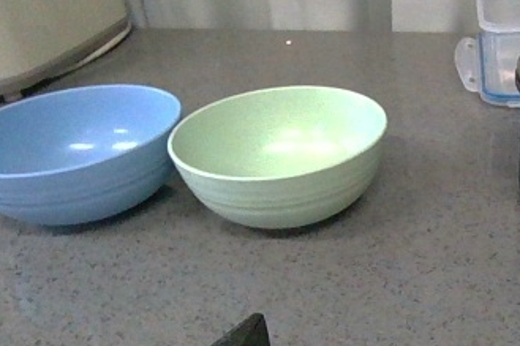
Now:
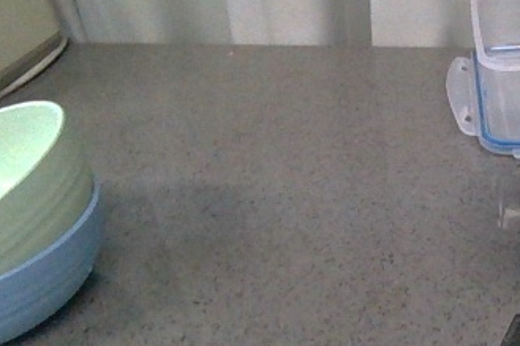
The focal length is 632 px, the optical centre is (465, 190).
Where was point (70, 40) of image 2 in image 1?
[134, 25]
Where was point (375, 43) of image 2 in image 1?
[395, 29]
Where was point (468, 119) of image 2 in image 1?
[472, 80]
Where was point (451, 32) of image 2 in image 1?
[461, 21]
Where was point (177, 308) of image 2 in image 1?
hidden
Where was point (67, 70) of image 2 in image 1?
[133, 48]
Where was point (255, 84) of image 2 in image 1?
[292, 59]
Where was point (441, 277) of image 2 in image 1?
[445, 184]
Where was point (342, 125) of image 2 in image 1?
[366, 87]
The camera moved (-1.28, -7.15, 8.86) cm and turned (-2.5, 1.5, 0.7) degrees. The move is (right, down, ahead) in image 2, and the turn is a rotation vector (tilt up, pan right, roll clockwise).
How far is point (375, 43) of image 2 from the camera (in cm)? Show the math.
In image 1: (395, 29)
Lens distortion: small
Corrected for the turn = (395, 29) rotated by (2.5, -1.5, -0.7) degrees = (375, 0)
Shift in y = 0 - 43 = -43 px
Pixels from centre = 0 - 190 = -190 px
Depth = (focal length * move down - pixels from centre * move ahead) / shift = (632 * (-7.15) - (-190) * 8.86) / (-43) = (-4518.8 - (-1683.4)) / (-43) = -2835.4 / (-43) = 65.9 cm
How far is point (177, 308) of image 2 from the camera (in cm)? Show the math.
In image 1: hidden, so can't triangulate
Estimated depth ≈ 33.1 cm
